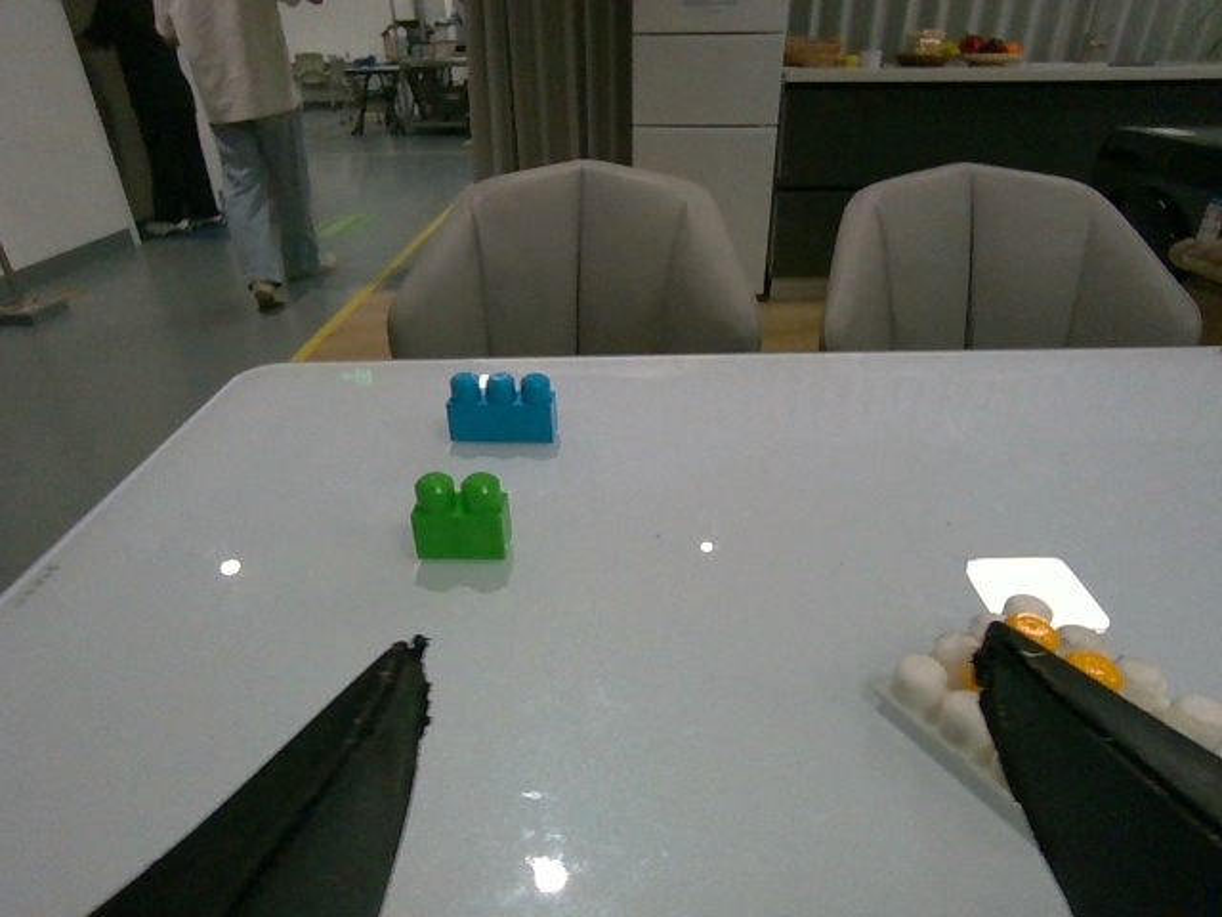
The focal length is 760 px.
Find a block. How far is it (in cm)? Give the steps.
Location: (493, 415)
Edge pixels: (447, 407), (554, 407)
Span in pixels = 554 − 447 = 107 px
Real span ≈ 9.7 cm
Depth = focal length × real span ÷ span in pixels = 760 × 9.7 ÷ 107 = 68.9 cm
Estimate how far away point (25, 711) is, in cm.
44.1
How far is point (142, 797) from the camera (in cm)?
38.9
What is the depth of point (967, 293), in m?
1.039
